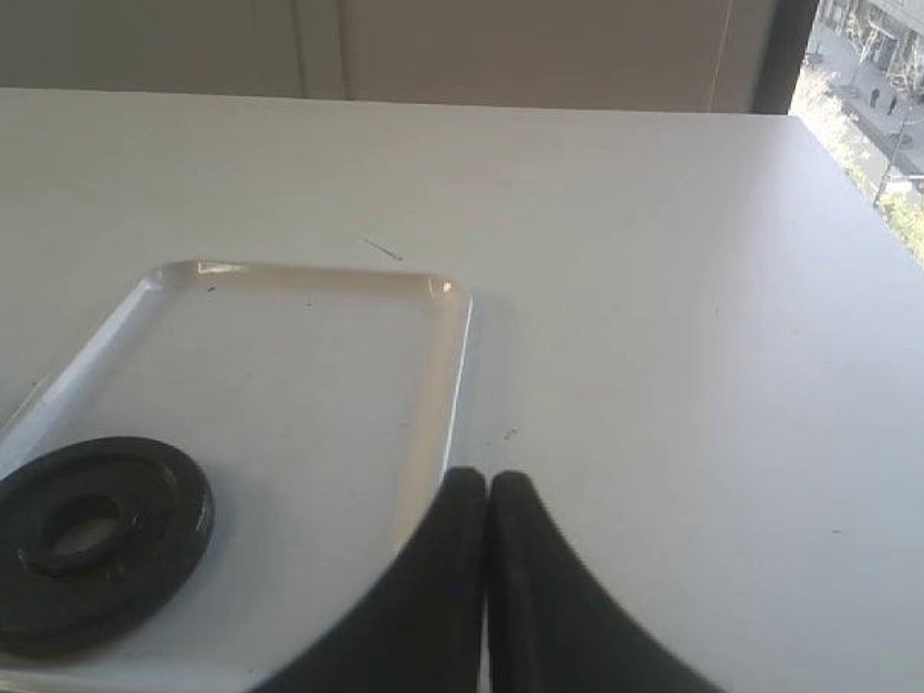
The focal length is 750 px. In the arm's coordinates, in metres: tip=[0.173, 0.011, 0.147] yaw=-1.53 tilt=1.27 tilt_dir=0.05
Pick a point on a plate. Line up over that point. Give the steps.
Plate: at (91, 539)
Going straight down, the gripper lands: below the picture
Offset right in the picture: about -0.159 m
Offset up in the picture: about 0.110 m
Picture right, in the arm's axes = (cos(yaw), sin(yaw)) = (cos(-1.53), sin(-1.53)) = (0.041, -0.999)
Picture up, in the arm's axes = (-sin(yaw), cos(yaw)) = (0.999, 0.041)
Move = offset right * picture right + offset up * picture up = -0.159 * (0.041, -0.999) + 0.110 * (0.999, 0.041) = (0.103, 0.163) m
Goal = tip + move = (0.173, 0.011) + (0.103, 0.163) = (0.276, 0.174) m
Length of the move = sqrt(0.103^2 + 0.163^2) = 0.193 m
Lined up to begin with (within 0.02 m)? 0.193 >= 0.02, so no
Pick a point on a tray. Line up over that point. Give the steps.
Tray: at (306, 335)
Going straight down, the gripper lands: below the picture
Offset right in the picture: about -0.099 m
Offset up in the picture: about 0.243 m
Picture right, in the arm's axes = (cos(yaw), sin(yaw)) = (cos(-1.53), sin(-1.53)) = (0.041, -0.999)
Picture up, in the arm's axes = (-sin(yaw), cos(yaw)) = (0.999, 0.041)
Move = offset right * picture right + offset up * picture up = -0.099 * (0.041, -0.999) + 0.243 * (0.999, 0.041) = (0.239, 0.109) m
Goal = tip + move = (0.173, 0.011) + (0.239, 0.109) = (0.412, 0.120) m
Length of the move = sqrt(0.239^2 + 0.109^2) = 0.263 m
Lined up to begin with (within 0.02 m)? 0.263 >= 0.02, so no
